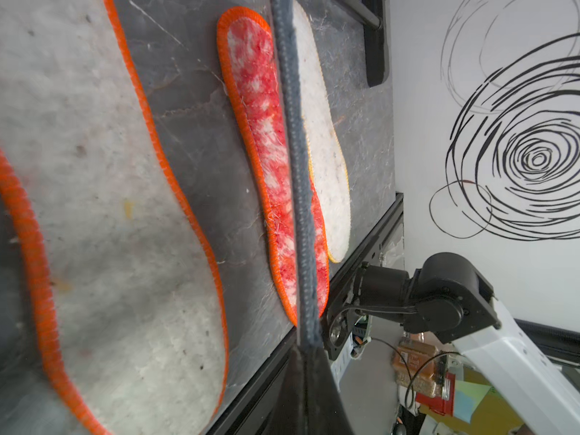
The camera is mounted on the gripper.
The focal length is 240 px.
- Estimate the depth separation of the surface at (349, 35) relative to the surface at (202, 284). Give it in centimeters. Leave out the unit.
= 15.3
- Which one is less deep in the scene, the surface at (542, 21) or the surface at (334, 193)?
= surface at (334, 193)
- Please compute the straight-line distance between the surface at (179, 377) and the surface at (334, 193). Give it in centimeters. Leave out the unit.
= 19.9
- Please report the distance between the lens and the surface at (287, 225). Give it in centimeters. Leave out the unit.
= 20.0
- Is it the surface at (514, 361) or the surface at (179, 377) that's farther from the camera?
= surface at (514, 361)
- how far is the surface at (349, 35) from the surface at (287, 225) in real life
Give it in centimeters. Leave out the unit.
= 24.4
- What is the distance between the surface at (542, 21) and the surface at (202, 284), measured point to point, in centimeters? Leave out the unit.
= 59.3
